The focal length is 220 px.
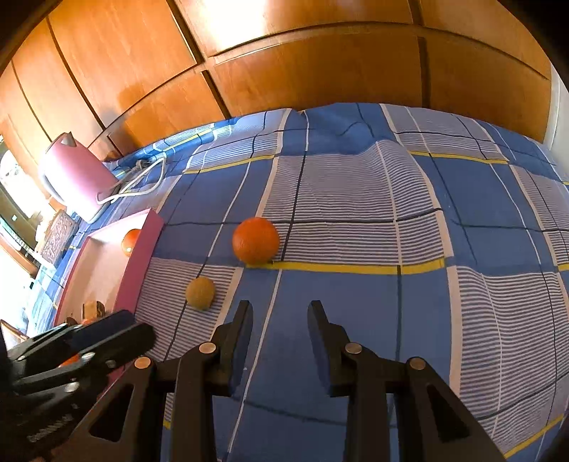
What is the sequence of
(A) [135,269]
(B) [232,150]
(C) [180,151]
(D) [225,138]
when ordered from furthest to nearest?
(C) [180,151]
(D) [225,138]
(B) [232,150]
(A) [135,269]

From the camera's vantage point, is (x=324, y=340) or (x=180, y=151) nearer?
(x=324, y=340)

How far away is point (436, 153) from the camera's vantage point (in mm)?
198

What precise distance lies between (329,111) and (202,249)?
0.279m

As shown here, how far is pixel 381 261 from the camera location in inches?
6.06

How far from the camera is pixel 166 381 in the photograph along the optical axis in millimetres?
61

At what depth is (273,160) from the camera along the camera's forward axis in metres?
0.268

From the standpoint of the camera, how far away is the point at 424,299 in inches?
4.85

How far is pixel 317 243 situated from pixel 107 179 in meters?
0.536

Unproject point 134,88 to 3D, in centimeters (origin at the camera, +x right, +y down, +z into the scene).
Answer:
(-33.3, -36.6, 31.3)

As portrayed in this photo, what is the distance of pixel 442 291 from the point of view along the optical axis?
11.7 centimetres

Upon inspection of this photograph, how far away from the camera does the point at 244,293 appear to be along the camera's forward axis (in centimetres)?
17.3

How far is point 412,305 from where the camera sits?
12.6 centimetres

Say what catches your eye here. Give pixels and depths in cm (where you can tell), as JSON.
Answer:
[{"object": "pink kettle", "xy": [76, 177]}, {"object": "small yellow fruit", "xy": [200, 292], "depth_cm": 16.4}, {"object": "pink-rimmed tray", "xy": [140, 263], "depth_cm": 21.2}, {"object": "patterned box", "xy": [56, 231]}]

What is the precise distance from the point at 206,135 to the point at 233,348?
45.0cm

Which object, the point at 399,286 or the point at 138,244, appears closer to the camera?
the point at 399,286

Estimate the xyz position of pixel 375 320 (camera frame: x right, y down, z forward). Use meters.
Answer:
(0.064, 0.048, 0.130)

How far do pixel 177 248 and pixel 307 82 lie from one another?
13.35 inches
